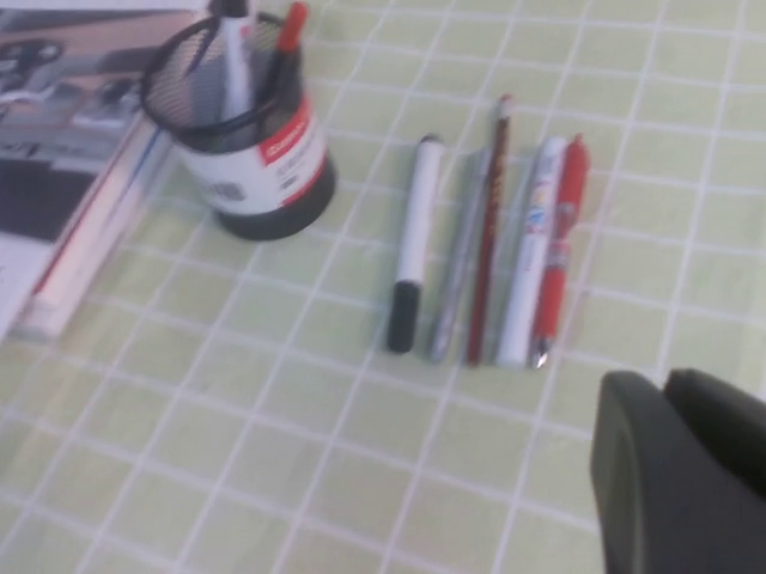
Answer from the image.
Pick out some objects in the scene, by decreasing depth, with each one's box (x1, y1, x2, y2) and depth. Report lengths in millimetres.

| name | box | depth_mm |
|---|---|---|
| dark red pencil | [467, 94, 512, 366] | 454 |
| book | [0, 10, 195, 341] | 451 |
| white marker | [388, 135, 444, 353] | 434 |
| red pen | [531, 135, 590, 368] | 418 |
| black mesh pen holder | [141, 13, 336, 240] | 403 |
| silver pen | [430, 148, 491, 364] | 387 |
| red marker | [259, 1, 309, 103] | 371 |
| white marker | [497, 138, 567, 366] | 370 |
| white marker | [220, 0, 254, 121] | 369 |

